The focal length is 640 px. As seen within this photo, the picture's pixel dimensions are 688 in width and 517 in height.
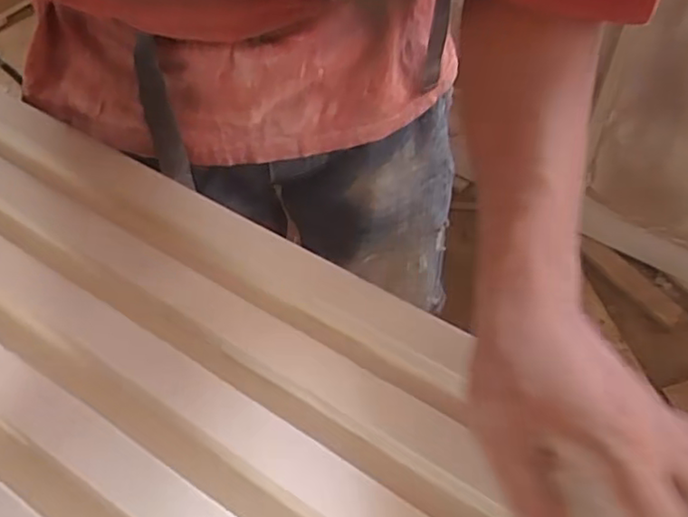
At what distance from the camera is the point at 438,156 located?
0.643 meters

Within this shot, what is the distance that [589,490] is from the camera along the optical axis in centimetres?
25.6

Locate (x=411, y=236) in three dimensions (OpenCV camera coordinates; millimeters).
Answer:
(74, -26, 696)

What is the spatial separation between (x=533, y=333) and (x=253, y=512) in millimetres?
160

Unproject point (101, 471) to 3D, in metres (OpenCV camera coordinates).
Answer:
(-0.112, 0.097, 0.317)

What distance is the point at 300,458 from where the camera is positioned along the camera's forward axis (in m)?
0.327

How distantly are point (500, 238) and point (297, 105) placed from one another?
266mm

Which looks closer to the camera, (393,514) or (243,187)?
(393,514)

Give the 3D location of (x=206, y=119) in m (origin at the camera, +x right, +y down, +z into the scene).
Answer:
(-0.112, -0.116, 0.522)

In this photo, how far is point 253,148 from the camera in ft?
1.767

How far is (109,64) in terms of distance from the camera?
0.492 meters

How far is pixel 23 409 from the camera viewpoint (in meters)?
0.336

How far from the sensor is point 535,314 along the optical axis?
0.948ft

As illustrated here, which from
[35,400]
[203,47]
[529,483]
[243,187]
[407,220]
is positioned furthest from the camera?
[407,220]

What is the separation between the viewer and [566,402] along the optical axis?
0.264 m

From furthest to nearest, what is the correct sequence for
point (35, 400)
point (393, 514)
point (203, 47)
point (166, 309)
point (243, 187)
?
point (243, 187)
point (203, 47)
point (166, 309)
point (35, 400)
point (393, 514)

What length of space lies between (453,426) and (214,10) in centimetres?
29.4

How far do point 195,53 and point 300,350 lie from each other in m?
0.236

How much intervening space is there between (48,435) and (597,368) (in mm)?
257

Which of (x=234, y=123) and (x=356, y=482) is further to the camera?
(x=234, y=123)

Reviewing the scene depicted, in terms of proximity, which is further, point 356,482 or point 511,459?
point 356,482

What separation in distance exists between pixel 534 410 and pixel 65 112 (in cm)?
44.5

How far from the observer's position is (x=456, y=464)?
0.311 meters
